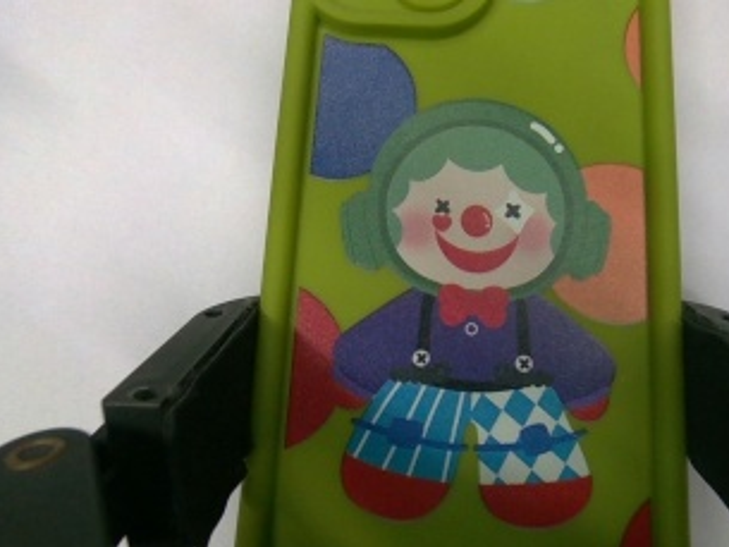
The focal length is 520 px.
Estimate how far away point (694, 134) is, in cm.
11.9
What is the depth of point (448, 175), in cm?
8.5
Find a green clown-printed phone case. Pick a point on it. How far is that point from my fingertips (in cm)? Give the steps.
Where the fingertips would meet: at (451, 316), depth: about 11.2 cm
Green clown-printed phone case: at (479, 297), depth: about 8.2 cm
Ahead = object depth - fingertip depth = 8.2 - 11.2 = -3.0 cm
Right of the fingertips: about 0.2 cm
Down from the fingertips: about -0.5 cm
Straight-line distance = sqrt(ahead^2 + right^2 + down^2) = sqrt((-3.0)^2 + 0.2^2 + (-0.5)^2) = 3.0 cm
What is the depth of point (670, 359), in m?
0.079
